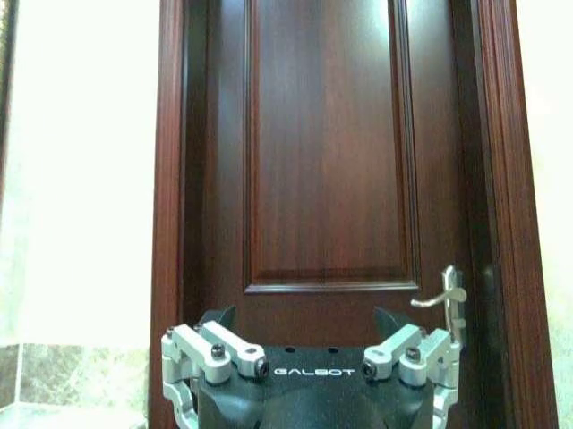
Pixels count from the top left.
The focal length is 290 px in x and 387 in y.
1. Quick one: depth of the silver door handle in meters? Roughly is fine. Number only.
0.65
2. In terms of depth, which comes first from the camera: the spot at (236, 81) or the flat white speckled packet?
Flat white speckled packet not found.
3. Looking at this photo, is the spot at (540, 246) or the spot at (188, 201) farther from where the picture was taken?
spot at (188, 201)
